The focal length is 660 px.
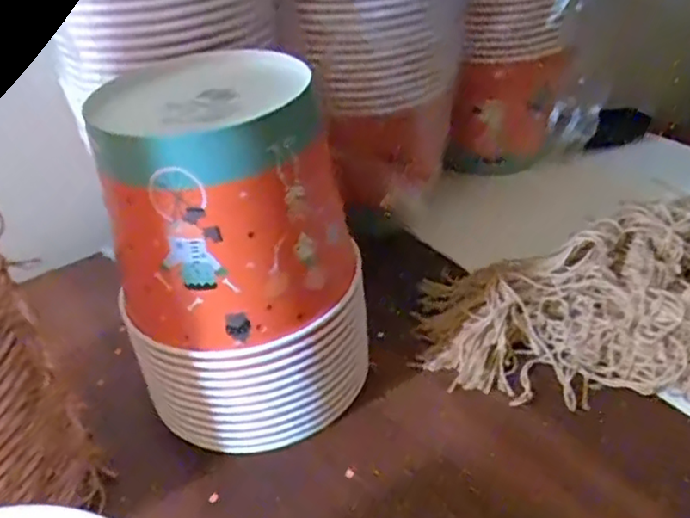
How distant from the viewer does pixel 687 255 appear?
50.4 centimetres

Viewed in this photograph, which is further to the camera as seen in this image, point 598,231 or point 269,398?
point 598,231

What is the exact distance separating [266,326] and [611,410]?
24.5 centimetres

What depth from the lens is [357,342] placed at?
469 millimetres

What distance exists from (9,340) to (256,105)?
182 mm

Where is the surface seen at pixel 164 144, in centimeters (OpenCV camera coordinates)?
(-9.0, -5.8, 32.9)

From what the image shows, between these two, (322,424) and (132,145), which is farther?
(322,424)

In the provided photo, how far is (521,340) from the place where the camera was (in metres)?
0.494

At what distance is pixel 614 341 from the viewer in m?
0.469

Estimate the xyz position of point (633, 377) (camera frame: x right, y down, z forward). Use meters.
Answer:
(0.200, 0.082, 0.455)

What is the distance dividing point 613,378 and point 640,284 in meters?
0.069

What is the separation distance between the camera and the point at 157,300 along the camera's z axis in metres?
0.385

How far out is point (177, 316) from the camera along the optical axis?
15.05 inches

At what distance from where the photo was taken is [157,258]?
14.40 inches

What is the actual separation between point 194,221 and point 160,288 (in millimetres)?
56

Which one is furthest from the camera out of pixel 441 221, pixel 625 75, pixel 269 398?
pixel 441 221

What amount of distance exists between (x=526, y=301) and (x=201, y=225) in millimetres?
278

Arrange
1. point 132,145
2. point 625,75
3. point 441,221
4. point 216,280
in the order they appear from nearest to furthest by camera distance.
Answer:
point 132,145 < point 216,280 < point 625,75 < point 441,221

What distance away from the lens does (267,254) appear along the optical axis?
0.365 meters

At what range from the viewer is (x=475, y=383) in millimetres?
468

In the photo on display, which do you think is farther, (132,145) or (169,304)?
(169,304)

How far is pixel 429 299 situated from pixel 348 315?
11.8 cm

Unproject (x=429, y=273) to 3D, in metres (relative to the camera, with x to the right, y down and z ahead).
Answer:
(0.073, 0.012, 0.567)
